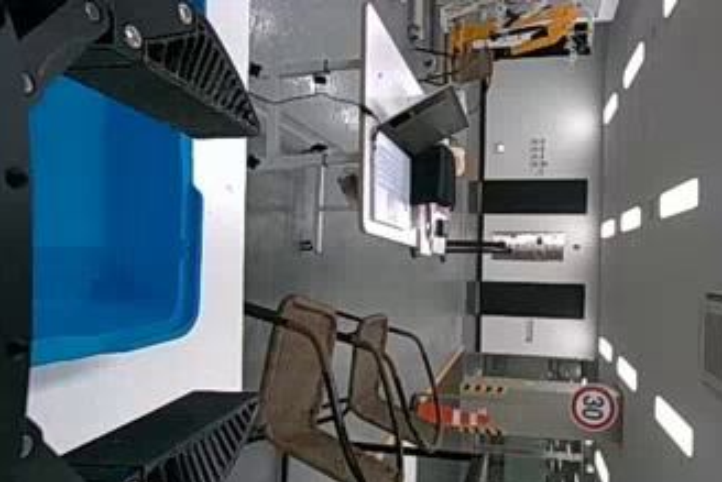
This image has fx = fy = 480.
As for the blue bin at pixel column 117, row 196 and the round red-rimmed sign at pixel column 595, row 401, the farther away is the round red-rimmed sign.
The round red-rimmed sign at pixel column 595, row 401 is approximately 17.6 in in width.
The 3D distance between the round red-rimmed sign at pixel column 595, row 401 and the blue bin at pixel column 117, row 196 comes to 192.5 in.
